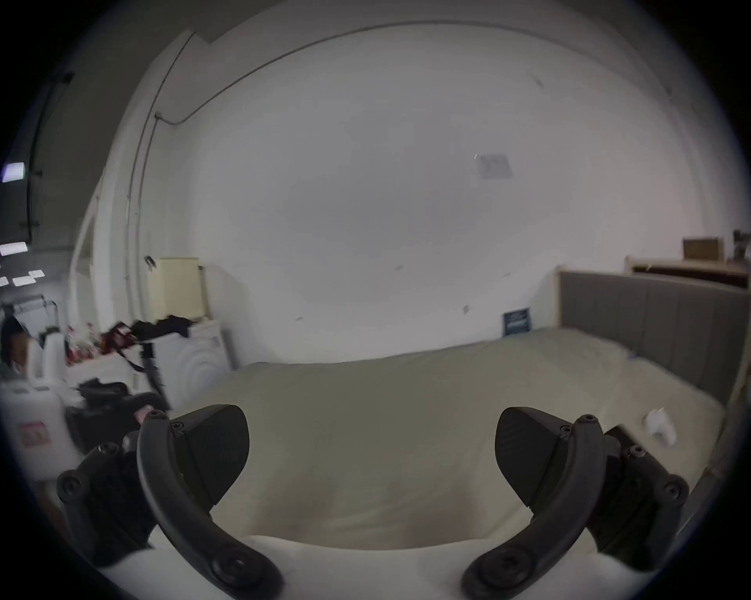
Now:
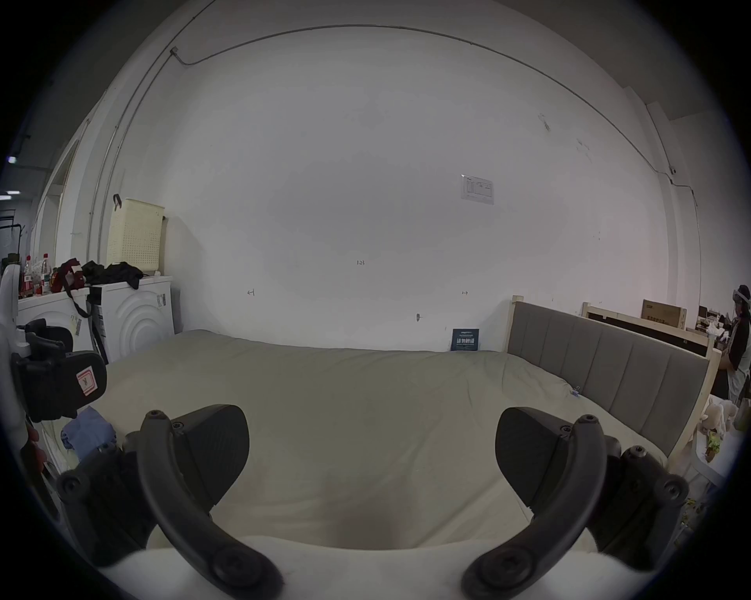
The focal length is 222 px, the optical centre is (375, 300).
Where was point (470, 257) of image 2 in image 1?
[503, 238]
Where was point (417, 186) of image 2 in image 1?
[433, 180]
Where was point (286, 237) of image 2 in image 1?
[321, 260]
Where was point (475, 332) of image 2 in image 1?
[526, 312]
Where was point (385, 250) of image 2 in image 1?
[418, 251]
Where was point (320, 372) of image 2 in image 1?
[379, 382]
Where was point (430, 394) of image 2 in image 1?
[489, 385]
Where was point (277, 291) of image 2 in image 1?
[324, 312]
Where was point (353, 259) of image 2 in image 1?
[390, 267]
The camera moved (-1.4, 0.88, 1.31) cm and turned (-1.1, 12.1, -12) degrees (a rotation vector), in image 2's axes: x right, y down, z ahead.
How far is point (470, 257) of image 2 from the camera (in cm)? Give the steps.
Match in image 1: (503, 238)
Lens distortion: too large to triangulate
Depth ≈ 120.6 cm
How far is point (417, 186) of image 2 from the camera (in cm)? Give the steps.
Match in image 1: (433, 180)
Lens distortion: too large to triangulate
Depth ≈ 114.1 cm
